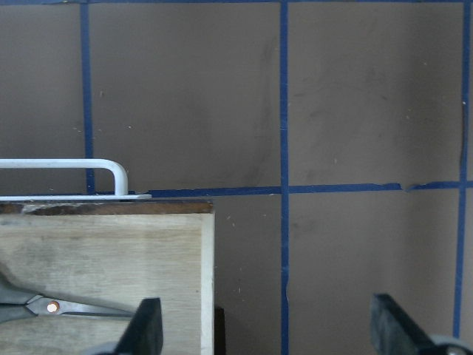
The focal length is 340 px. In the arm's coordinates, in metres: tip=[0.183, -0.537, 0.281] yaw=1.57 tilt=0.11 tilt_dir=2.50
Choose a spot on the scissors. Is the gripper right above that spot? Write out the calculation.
Scissors: at (20, 303)
Spot straight below the gripper: (235, 220)
Gap right in the image ≈ -0.203 m
Gap up in the image ≈ -0.054 m
Image right, in the arm's axes = (cos(yaw), sin(yaw)) = (cos(1.57), sin(1.57)) = (0.001, 1.000)
Image up, in the arm's axes = (-sin(yaw), cos(yaw)) = (-1.000, 0.001)
Move = gap right × image right + gap up × image up = -0.203 × (0.001, 1.000) + (-0.054) × (-1.000, 0.001) = (0.054, -0.203) m
Goal = tip + move = (0.183, -0.537) + (0.054, -0.203) = (0.237, -0.740) m
Length of the move = √(0.054² + (-0.203)²) = 0.210 m
Lined up (within 0.02 m)? 0.210 ≥ 0.02, so no
